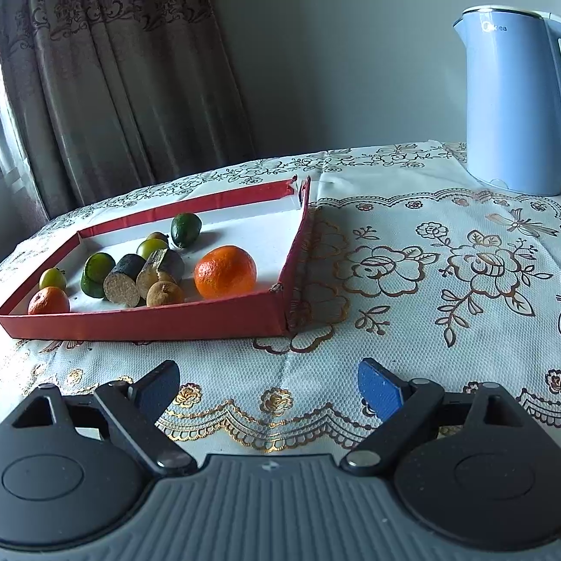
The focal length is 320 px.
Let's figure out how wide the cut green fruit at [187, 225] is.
roughly 3.0 cm
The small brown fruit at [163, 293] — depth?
roughly 21.9 cm
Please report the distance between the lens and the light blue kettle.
roughly 25.1 cm
